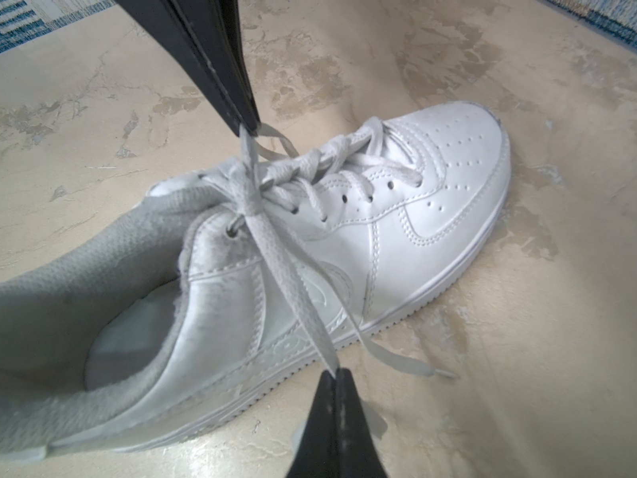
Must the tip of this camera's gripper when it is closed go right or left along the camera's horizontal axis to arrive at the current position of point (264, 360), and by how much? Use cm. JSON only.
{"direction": "left", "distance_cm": 2.7}

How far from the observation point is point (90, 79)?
37.3 centimetres

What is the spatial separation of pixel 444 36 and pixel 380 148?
0.23 meters

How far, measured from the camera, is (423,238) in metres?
0.13

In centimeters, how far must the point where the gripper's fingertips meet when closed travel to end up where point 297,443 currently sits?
8.2

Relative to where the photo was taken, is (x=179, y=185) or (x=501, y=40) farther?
(x=501, y=40)

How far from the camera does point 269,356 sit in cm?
11.4

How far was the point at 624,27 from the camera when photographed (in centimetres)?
24.4

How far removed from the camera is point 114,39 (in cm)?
41.1

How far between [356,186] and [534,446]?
15.0cm

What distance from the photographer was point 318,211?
11.2 centimetres

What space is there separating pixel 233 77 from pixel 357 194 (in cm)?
6.8

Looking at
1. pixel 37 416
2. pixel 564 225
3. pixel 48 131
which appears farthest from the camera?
pixel 48 131

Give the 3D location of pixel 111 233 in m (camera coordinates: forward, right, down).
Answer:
(0.113, -0.082, -0.002)

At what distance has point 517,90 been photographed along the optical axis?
0.732 feet

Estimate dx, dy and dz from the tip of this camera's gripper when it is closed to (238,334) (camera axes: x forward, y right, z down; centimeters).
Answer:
(0.7, -3.4, -1.7)

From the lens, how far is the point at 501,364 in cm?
14.5

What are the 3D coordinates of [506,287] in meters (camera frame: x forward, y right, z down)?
(0.161, 0.118, 0.028)

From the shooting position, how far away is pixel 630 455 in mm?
119

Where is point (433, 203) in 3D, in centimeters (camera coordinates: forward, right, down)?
(13.1, 5.8, -1.7)

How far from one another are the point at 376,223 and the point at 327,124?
0.16m

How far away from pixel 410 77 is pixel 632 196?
0.19 meters

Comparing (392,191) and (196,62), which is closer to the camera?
(196,62)

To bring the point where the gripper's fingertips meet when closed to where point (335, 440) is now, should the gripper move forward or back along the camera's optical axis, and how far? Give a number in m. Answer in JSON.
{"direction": "back", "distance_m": 0.029}

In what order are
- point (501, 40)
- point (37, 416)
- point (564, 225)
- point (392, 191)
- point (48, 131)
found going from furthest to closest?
point (48, 131) > point (501, 40) > point (564, 225) > point (392, 191) > point (37, 416)

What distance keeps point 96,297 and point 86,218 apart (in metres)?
0.18

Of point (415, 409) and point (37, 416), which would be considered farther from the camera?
point (415, 409)
